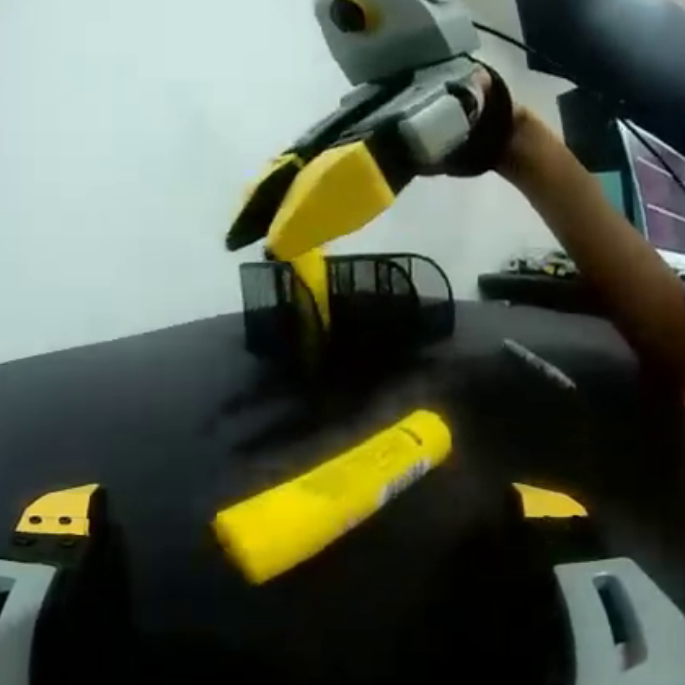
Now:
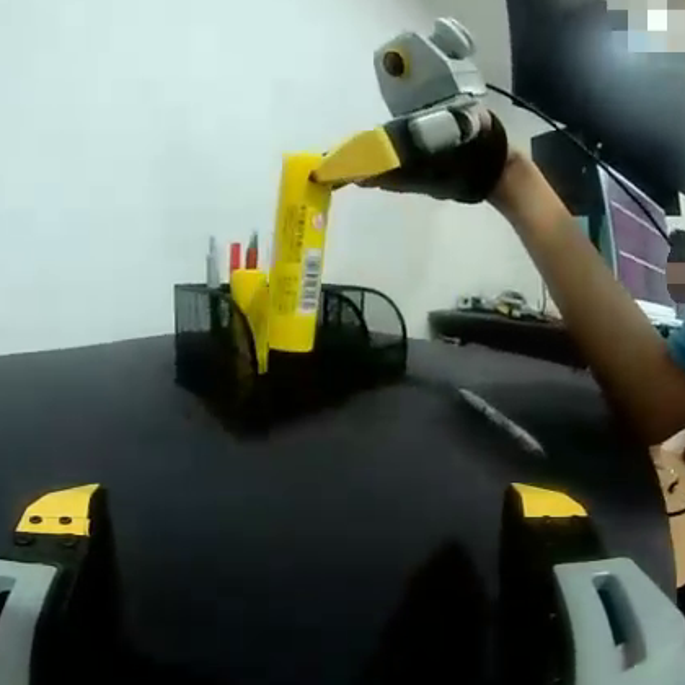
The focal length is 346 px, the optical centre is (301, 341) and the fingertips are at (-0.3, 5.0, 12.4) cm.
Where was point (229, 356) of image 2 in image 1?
[296, 328]
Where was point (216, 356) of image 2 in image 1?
[282, 330]
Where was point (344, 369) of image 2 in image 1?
[396, 333]
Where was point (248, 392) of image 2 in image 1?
[314, 361]
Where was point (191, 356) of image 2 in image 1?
[261, 331]
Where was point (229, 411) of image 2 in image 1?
[296, 381]
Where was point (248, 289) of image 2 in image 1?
[308, 263]
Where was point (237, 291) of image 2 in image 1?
[298, 265]
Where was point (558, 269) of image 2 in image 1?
[571, 224]
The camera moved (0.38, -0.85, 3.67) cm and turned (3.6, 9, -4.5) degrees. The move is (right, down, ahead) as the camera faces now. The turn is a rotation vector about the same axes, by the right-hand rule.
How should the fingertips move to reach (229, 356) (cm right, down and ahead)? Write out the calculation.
Same point in image 1: (296, 328)
Lens distortion: too large to triangulate
Depth by eye ≈ 27.7 cm
Right of the camera = (x − centre x) × depth / focal length = (229 − 301) × 27.7 / 346 = -5.8 cm
Down from the camera = (y − centre y) × depth / focal length = (356 − 341) × 27.7 / 346 = 1.2 cm
Offset = (right, down, depth) − fingertips = (-5.8, 1.2, 27.7) − (-0.3, 5.0, 12.4) = (-5.5, -3.8, 15.3) cm
Would closing now pinch that exact spot? no
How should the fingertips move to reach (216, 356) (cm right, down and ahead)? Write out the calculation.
Same point in image 1: (282, 330)
Lens distortion: too large to triangulate
Depth by eye ≈ 29.0 cm
Right of the camera ≈ -7.3 cm
Down from the camera ≈ 1.3 cm
Offset = (right, down, depth) − fingertips = (-7.3, 1.3, 29.0) − (-0.3, 5.0, 12.4) = (-7.0, -3.7, 16.6) cm
Would closing now pinch that exact spot? no
